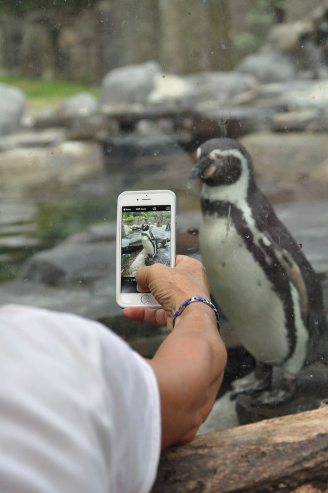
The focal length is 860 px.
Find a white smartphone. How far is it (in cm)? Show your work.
Position in the image: (143, 240)
Edge pixels: (130, 306), (153, 190)
Span in pixels = √((153 - 130)² + (306 - 190)²) = 118 px
Physical span ≈ 14.0 cm
Depth = focal length × physical span / span in pixels = 860 × 14.0 / 118 = 102.0 cm
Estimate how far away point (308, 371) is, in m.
1.312
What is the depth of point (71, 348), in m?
0.646
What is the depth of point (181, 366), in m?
0.754
